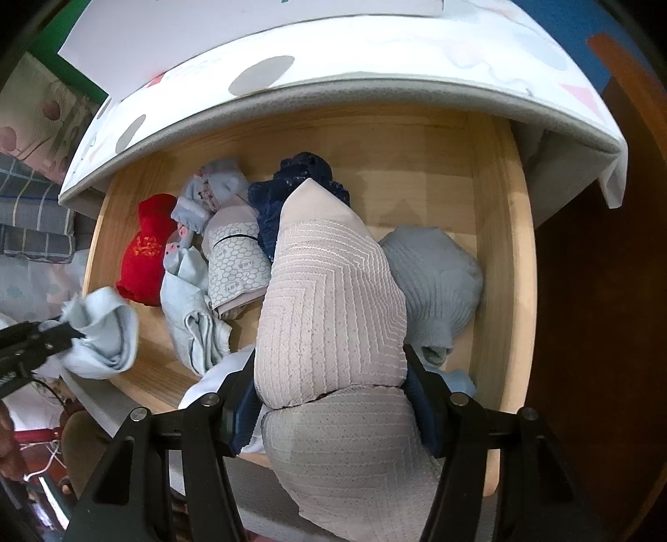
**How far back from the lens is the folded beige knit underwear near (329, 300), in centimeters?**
The folded beige knit underwear near (329, 300) appears at a camera distance of 8.6cm.

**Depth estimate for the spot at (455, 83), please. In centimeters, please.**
The camera sees the spot at (455, 83) at a depth of 6.8cm.

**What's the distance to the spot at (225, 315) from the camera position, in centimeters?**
The distance between the lens and the spot at (225, 315) is 17.9cm.

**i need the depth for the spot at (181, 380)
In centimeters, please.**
Relative to the camera, the spot at (181, 380) sits at a depth of 20.1cm.

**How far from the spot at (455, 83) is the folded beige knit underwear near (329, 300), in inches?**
The estimated distance from the spot at (455, 83) to the folded beige knit underwear near (329, 300) is 3.9in.

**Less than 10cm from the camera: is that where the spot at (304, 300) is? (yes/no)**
yes

